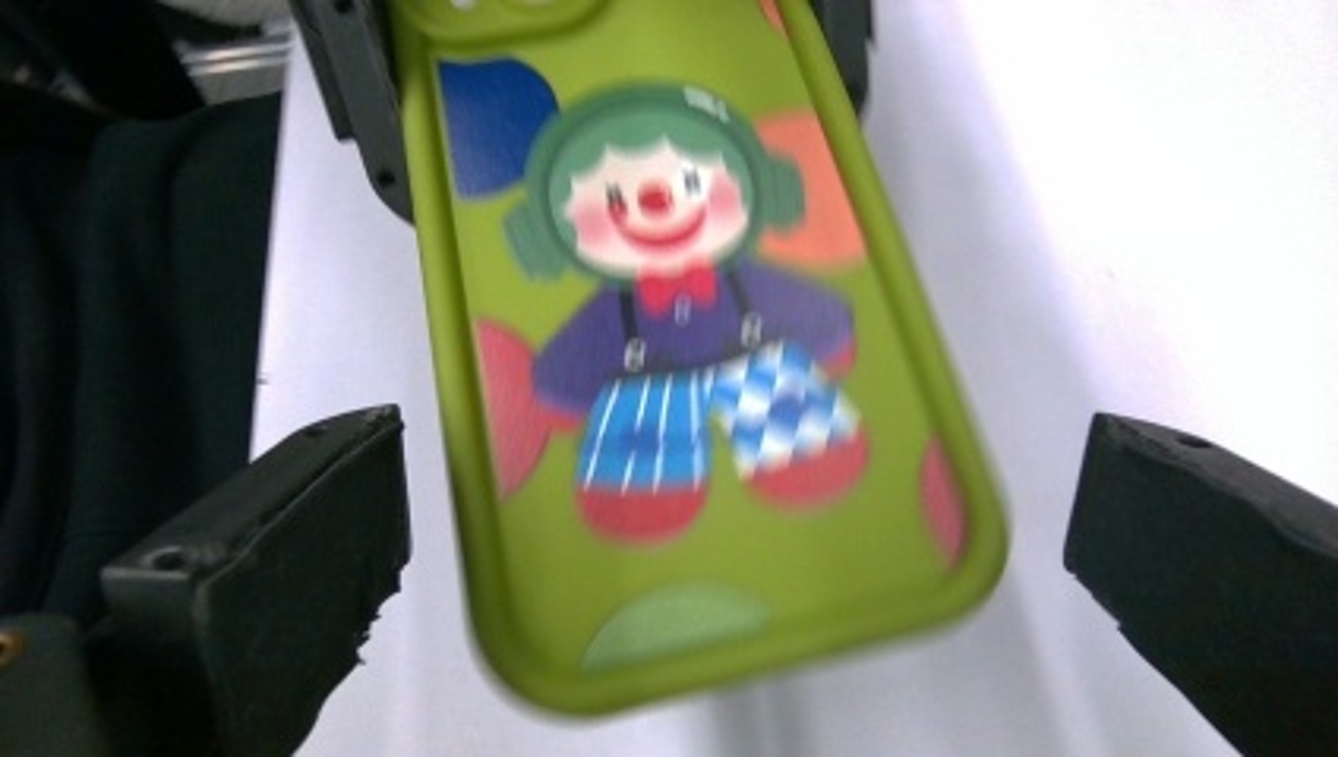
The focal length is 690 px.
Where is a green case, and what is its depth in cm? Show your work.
Pixel: (730, 512)
Opposite edges: (437, 366), (918, 295)
Span in pixels = √((918 - 437)² + (366 - 295)²) = 486 px
Physical span ≈ 8.1 cm
Distance = focal length × physical span / span in pixels = 690 × 8.1 / 486 = 11.5 cm
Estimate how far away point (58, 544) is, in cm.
23.0
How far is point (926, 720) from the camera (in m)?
0.164
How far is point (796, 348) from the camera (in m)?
0.115
